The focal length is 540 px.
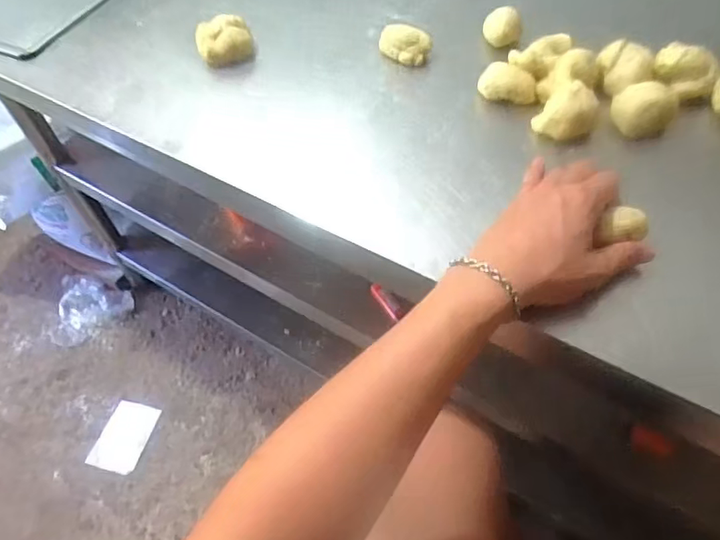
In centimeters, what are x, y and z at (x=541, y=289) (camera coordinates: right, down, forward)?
(12.8, 1.4, 38.0)

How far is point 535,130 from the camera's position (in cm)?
52.5

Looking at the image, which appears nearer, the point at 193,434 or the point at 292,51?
the point at 292,51

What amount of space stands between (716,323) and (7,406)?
136.6 cm

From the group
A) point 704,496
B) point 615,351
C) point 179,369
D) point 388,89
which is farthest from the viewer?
point 179,369

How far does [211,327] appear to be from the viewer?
1316mm

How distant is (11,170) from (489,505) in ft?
3.50

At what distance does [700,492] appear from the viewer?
0.76 meters

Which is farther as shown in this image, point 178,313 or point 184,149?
point 178,313

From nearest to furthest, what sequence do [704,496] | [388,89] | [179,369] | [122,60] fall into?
[388,89], [122,60], [704,496], [179,369]

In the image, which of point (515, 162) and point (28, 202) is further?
point (28, 202)

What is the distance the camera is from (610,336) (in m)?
0.41

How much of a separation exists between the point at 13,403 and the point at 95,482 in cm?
29.7

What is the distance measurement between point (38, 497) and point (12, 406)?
234 millimetres

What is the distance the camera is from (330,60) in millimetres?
607

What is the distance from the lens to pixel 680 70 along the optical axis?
1.715 feet

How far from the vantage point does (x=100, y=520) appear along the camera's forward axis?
107.5 centimetres

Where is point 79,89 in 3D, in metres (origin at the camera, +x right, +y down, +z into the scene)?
(-0.321, -0.207, 0.614)

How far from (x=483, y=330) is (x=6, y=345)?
1335mm

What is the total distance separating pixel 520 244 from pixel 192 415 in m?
1.00

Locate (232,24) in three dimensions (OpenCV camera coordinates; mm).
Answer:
(-145, -279, 608)

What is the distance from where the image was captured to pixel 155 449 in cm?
114.5

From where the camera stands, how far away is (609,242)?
41.3 cm
